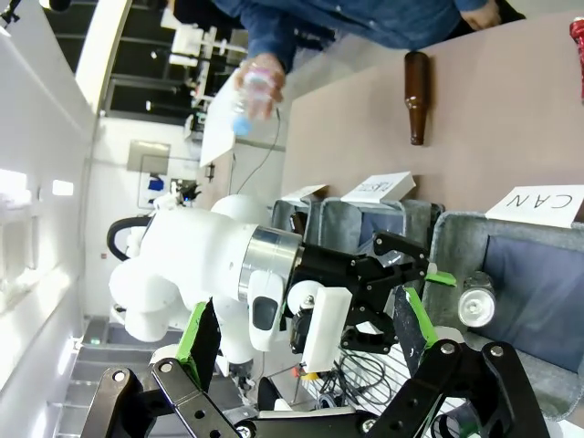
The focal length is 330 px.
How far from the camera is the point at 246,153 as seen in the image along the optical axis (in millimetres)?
3122

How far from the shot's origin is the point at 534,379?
0.335 m

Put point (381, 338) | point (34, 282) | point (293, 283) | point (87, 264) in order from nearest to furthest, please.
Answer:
point (293, 283)
point (381, 338)
point (34, 282)
point (87, 264)

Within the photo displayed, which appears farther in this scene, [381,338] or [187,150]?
[187,150]

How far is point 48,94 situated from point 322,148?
132.33 inches

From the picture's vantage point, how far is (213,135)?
93.67 inches

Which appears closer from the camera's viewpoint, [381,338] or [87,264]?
[381,338]

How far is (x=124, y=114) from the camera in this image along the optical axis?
5282 millimetres

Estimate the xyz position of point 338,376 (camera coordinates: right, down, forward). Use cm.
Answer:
(15.3, 49.8, 100.9)

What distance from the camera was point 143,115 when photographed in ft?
17.868

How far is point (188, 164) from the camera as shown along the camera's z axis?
5886 millimetres

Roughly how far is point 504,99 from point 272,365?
298.0cm

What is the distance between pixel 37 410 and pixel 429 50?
3.977m

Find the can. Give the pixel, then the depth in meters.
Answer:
(476, 299), 0.359 meters

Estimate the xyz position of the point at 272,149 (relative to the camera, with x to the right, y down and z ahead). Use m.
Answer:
(-0.199, -0.752, 3.240)

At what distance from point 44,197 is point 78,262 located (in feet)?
6.752

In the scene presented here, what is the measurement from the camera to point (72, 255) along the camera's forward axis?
4369mm

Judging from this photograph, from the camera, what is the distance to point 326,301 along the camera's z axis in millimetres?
253
